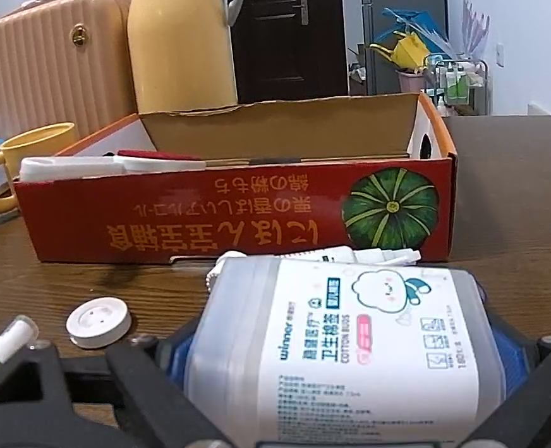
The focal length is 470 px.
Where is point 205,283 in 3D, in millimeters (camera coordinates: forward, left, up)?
(306, 47, -39)

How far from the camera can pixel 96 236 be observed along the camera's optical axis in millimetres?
335

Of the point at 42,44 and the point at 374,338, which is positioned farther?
the point at 42,44

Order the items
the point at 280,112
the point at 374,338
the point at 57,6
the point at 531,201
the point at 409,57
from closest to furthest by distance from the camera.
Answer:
the point at 374,338
the point at 531,201
the point at 280,112
the point at 57,6
the point at 409,57

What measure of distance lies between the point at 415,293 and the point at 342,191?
0.161 meters

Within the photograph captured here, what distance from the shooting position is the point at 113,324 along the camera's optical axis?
0.257 m

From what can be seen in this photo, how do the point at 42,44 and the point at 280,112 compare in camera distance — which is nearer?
the point at 280,112

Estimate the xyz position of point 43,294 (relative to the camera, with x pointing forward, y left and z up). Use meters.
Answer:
(0.317, 0.174, -0.053)

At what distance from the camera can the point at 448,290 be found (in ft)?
0.407

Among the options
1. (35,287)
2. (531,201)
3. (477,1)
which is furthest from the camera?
(477,1)

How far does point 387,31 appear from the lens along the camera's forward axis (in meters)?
2.719

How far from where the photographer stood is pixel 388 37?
2.682 m

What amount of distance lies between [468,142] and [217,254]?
0.357 metres

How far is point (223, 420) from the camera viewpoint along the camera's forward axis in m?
0.100

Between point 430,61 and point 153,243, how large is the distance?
221.2cm

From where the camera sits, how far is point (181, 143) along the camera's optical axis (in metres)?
0.537

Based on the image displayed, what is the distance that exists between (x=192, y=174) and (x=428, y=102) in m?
0.238

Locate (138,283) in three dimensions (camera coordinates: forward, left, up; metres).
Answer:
(0.316, 0.096, -0.041)

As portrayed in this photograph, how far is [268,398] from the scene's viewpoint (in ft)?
0.327

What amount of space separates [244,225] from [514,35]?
1.651m

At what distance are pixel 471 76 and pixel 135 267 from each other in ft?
6.298

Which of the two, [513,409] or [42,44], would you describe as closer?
[513,409]

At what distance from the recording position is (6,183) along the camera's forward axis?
56.0 cm
